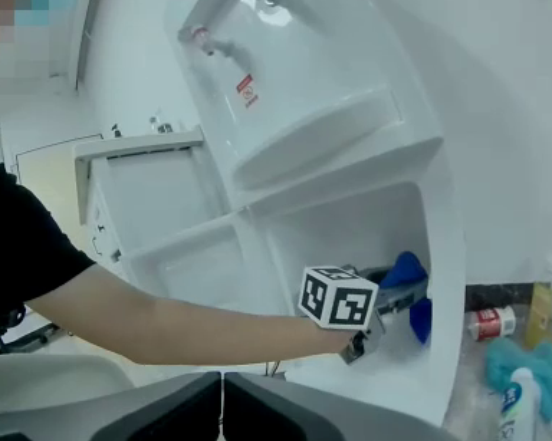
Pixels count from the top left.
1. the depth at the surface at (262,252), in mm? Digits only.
382
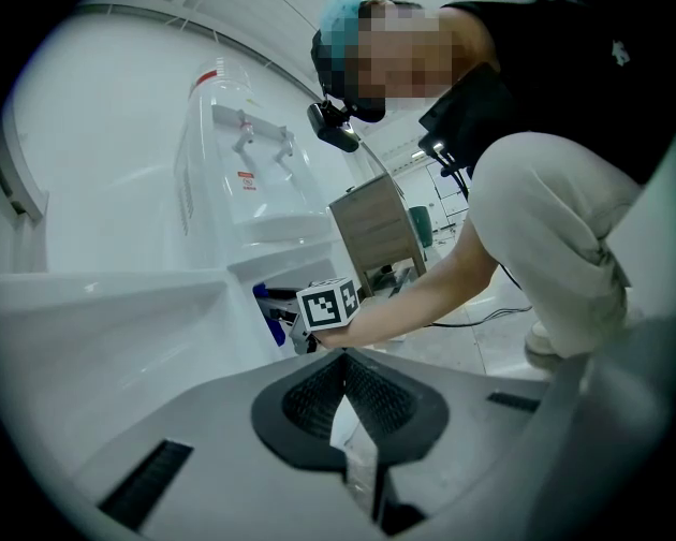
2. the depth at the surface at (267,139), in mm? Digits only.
320
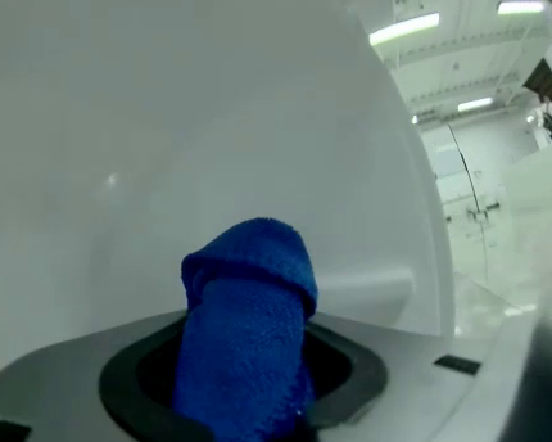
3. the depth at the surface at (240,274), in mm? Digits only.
79
